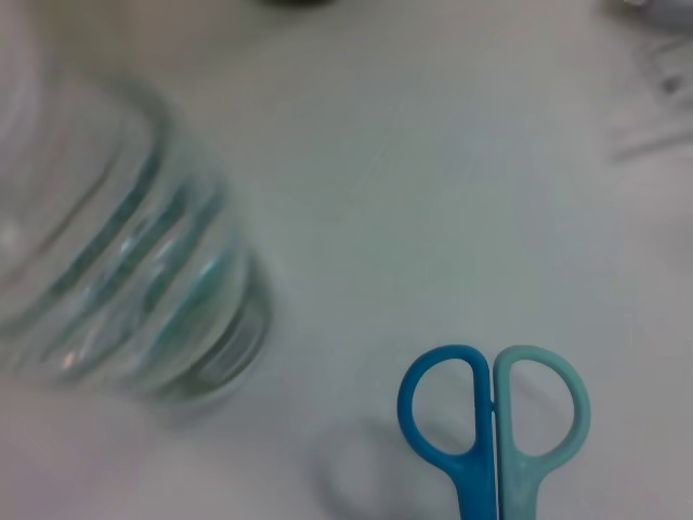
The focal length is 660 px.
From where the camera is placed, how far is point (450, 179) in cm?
25.0

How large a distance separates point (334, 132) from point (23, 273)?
12.4 centimetres

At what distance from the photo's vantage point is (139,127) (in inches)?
10.05

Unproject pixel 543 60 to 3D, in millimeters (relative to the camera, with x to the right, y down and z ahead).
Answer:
(80, -79, 260)

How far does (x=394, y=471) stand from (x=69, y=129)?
173 millimetres

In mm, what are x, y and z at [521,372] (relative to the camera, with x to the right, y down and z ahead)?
(64, 39, 234)

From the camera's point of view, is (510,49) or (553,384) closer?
(553,384)

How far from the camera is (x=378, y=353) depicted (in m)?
0.24

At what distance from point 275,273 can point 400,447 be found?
0.08 meters

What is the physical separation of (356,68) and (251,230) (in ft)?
0.25

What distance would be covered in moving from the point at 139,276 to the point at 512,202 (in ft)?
0.46

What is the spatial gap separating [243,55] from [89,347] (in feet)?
0.42

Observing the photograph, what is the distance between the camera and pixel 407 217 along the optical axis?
0.25 meters

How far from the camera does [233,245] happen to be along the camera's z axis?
24.4 centimetres

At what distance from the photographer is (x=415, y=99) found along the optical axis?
0.26 m

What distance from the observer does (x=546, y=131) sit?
9.97 inches

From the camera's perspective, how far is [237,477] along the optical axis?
0.749 feet

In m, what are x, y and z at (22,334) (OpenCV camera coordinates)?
(-0.115, 0.026, 0.242)

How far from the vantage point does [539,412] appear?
23.1 centimetres
